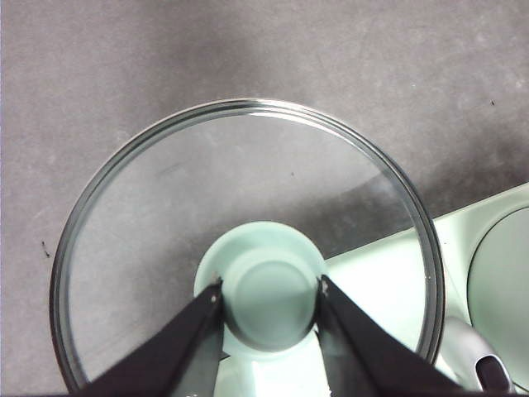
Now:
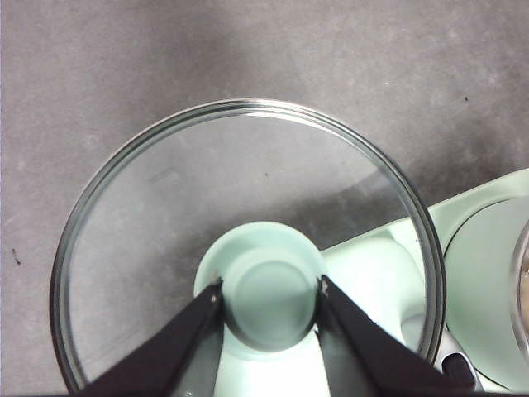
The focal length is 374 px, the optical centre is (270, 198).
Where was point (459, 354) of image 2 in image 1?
[493, 357]
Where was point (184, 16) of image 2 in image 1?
[214, 15]
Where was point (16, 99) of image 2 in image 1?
[48, 94]
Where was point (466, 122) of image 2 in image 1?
[493, 127]
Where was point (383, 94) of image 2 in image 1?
[410, 97]
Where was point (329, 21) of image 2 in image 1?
[357, 22]
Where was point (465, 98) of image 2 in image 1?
[492, 103]
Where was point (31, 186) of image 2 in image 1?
[62, 180]
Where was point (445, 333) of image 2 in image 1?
[475, 336]
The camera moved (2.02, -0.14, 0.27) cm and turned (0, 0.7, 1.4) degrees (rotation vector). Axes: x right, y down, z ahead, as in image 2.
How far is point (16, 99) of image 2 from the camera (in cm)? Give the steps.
Same point in image 1: (48, 94)
Lens distortion: small
With the camera's turn undone = (48, 94) rotated by (0, -0.7, -1.4) degrees = (39, 99)
Parallax in x = 39 - 16 = 23 px
Pixels from centre = 39 - 270 = -231 px
Depth = (focal length × move right - pixels from centre × move ahead) / parallax = (374 × 2.02 - (-231) × 0.27) / 23 = (755.48 - (-62.37)) / 23 = 817.85 / 23 = 35.6 cm
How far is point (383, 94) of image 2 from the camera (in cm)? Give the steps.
Same point in image 1: (410, 97)
Lens distortion: small
With the camera's turn undone = (410, 97) rotated by (0, -0.7, -1.4) degrees = (402, 94)
Parallax in x = 402 - 383 = 19 px
Pixels from centre = 402 - 270 = 132 px
Depth = (focal length × move right - pixels from centre × move ahead) / parallax = (374 × 2.02 - 132 × 0.27) / 19 = (755.48 - 35.64) / 19 = 719.84 / 19 = 37.9 cm
